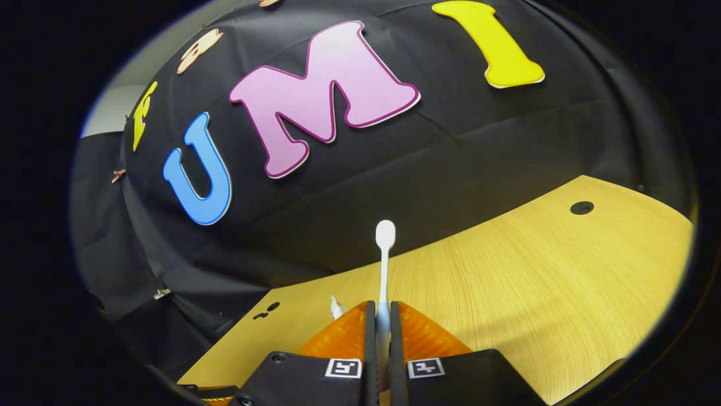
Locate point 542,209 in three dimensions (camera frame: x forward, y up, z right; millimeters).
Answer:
(308, -10, 363)

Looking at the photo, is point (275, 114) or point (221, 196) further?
point (221, 196)

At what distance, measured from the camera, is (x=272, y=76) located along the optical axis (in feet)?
1.154

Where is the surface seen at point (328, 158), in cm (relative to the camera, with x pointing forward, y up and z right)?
(40.7, 9.8, -6.4)

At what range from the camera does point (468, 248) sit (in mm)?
353

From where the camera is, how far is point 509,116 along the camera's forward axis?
0.305 metres

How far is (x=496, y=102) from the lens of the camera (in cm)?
30.2

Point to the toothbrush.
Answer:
(384,258)

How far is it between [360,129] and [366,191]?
0.138m

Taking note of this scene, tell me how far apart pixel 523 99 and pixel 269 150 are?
0.547m

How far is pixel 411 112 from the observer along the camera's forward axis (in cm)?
34.7

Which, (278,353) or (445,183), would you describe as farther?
(445,183)

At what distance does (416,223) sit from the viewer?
1.437ft

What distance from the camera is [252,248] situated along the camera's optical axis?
1.821 feet

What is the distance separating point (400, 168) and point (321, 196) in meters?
0.177

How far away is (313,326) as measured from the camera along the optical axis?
0.351 metres

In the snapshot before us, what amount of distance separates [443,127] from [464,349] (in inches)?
15.04

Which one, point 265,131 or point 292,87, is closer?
point 292,87
